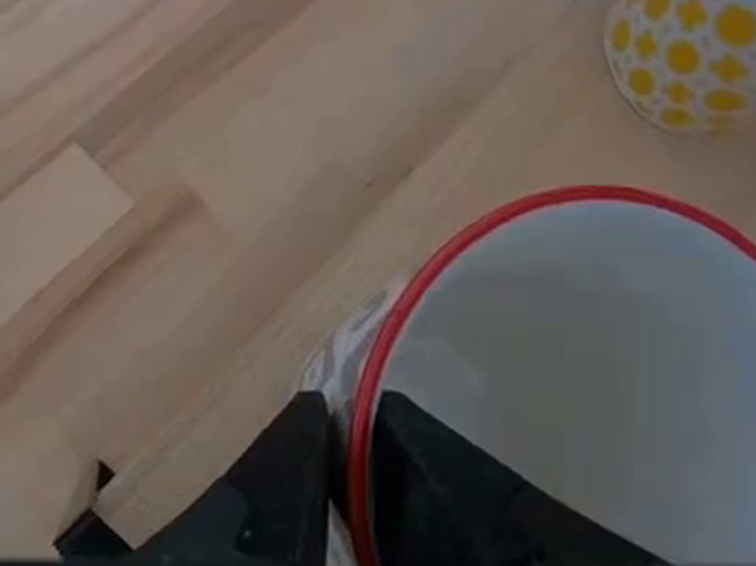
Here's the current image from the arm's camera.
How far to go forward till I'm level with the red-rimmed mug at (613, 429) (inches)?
1.1 in
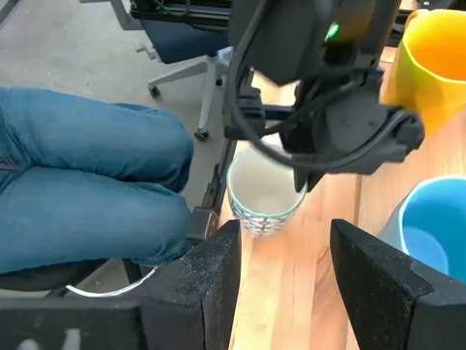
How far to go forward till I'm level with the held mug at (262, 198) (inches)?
8.7 in
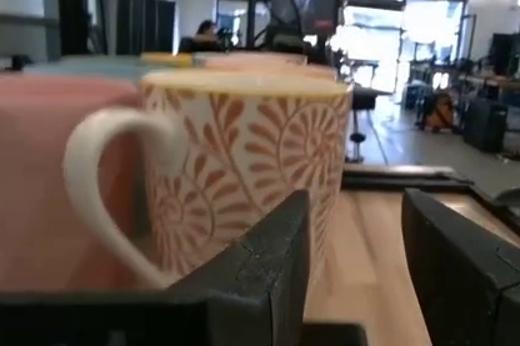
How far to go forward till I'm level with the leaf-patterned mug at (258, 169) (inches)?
1.0 in
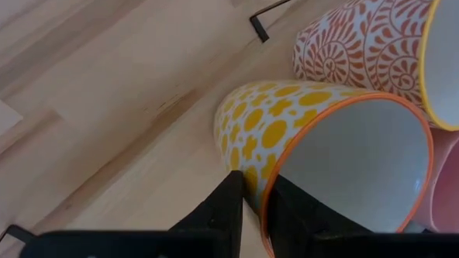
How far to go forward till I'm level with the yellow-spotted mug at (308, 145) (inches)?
1.9 in
